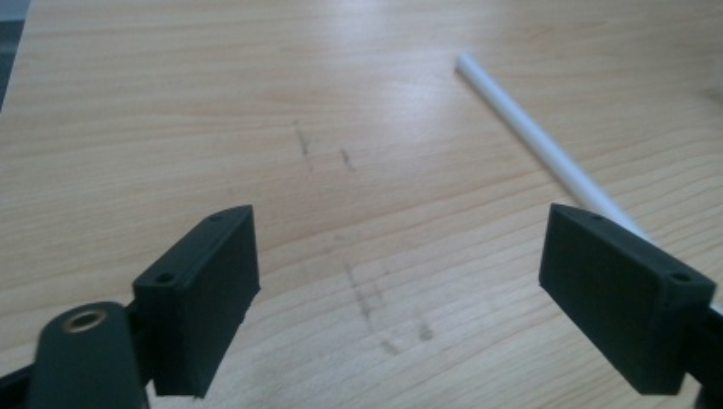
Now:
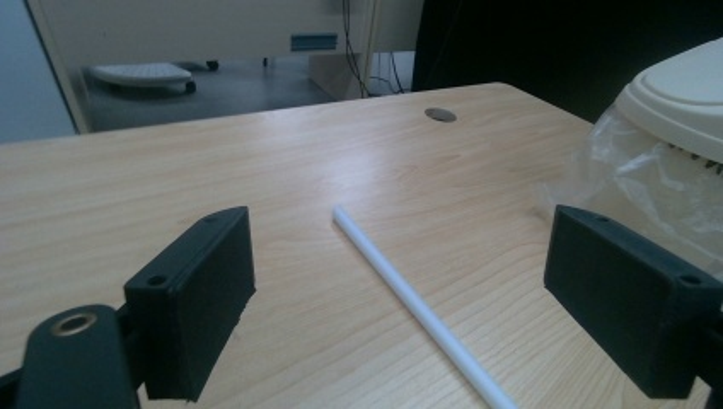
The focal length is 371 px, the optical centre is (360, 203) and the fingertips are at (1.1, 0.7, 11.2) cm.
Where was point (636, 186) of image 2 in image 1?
out of view
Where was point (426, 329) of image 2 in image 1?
[575, 195]
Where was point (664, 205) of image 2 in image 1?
out of view
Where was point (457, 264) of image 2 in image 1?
[610, 135]
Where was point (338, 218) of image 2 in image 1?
[463, 67]
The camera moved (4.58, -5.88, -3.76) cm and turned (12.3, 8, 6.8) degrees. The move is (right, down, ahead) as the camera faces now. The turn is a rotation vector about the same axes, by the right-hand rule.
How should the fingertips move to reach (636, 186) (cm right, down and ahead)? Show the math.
Same point in image 1: out of view, so can't triangulate
Depth by eye: about 27.7 cm
Right of the camera: about 20.9 cm
Down from the camera: about -1.3 cm
From the fingertips = (right, down, depth) - fingertips = (20.9, -1.3, 27.7) - (1.1, 0.7, 11.2) = (19.8, -2.0, 16.5) cm
Between the fingers? no
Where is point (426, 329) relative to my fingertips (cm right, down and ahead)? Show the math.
Same point in image 1: (575, 195)
Lens distortion: small
With the camera's turn undone = (575, 195) rotated by (-12.3, -8, -6.8) degrees = (515, 252)
Parallax in x = 515 - 426 = 89 px
Pixels from centre = 515 - 360 = 155 px
Depth = (focal length * move right - pixels from centre * move ahead) / parallax = (371 * 4.58 - 155 * (-3.76)) / 89 = (1699.18 - (-582.8)) / 89 = 2281.98 / 89 = 25.6 cm
Right of the camera = (x - centre x) * depth / focal length = (426 - 360) * 25.6 / 371 = 4.6 cm
Down from the camera = (y - centre y) * depth / focal length = (329 - 203) * 25.6 / 371 = 8.7 cm
From the fingertips = (right, down, depth) - fingertips = (4.6, 8.7, 25.6) - (1.1, 0.7, 11.2) = (3.5, 8.0, 14.4) cm
Between the fingers? no
